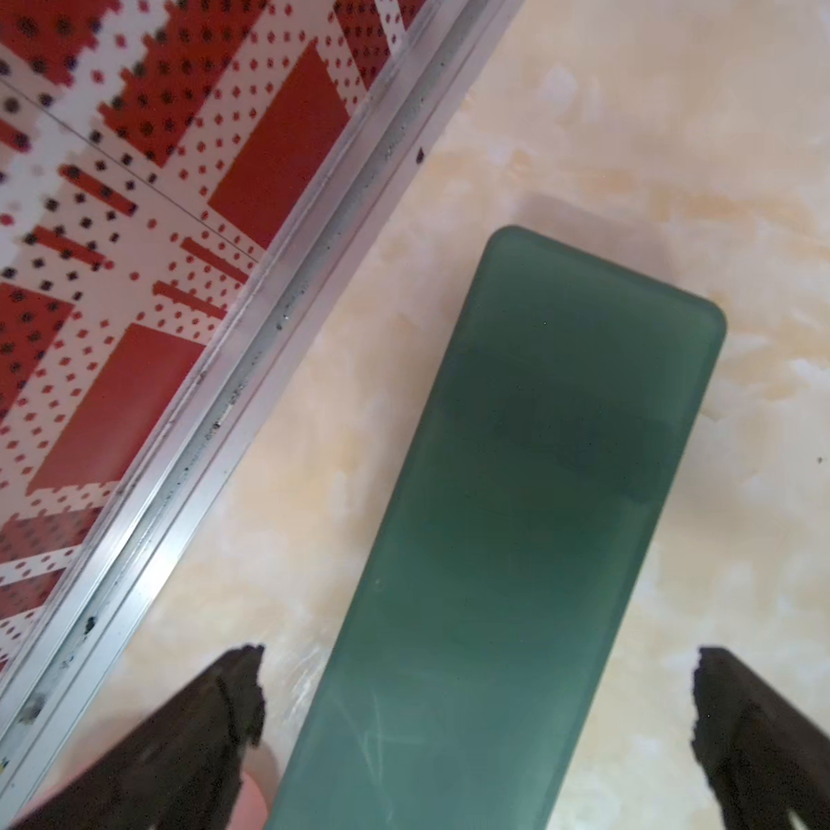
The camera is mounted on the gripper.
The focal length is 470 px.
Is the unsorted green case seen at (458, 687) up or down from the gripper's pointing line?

down

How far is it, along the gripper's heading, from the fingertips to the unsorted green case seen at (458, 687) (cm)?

1.5

